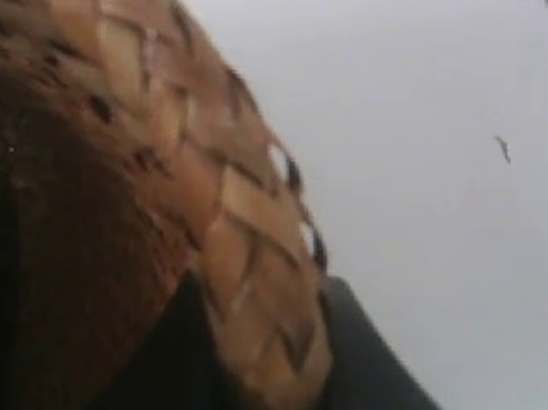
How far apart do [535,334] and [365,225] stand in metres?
0.086

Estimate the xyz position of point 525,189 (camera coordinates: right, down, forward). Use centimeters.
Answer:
(11.6, -0.7, 39.1)

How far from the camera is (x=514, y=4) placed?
1.379ft

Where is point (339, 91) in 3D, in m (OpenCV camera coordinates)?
(0.031, -0.054, 0.395)

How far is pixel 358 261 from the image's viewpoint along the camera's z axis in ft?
1.221

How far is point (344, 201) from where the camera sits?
379mm

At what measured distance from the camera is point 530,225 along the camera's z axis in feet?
1.268

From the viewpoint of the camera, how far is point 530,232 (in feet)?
1.264

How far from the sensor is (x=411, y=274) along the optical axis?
373mm

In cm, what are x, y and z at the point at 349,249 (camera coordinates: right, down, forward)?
(3.3, 1.9, 37.3)

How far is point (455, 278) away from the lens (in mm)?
376

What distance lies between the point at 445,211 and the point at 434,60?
0.251ft

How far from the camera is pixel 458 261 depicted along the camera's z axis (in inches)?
14.88

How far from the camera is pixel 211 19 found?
39.6 cm
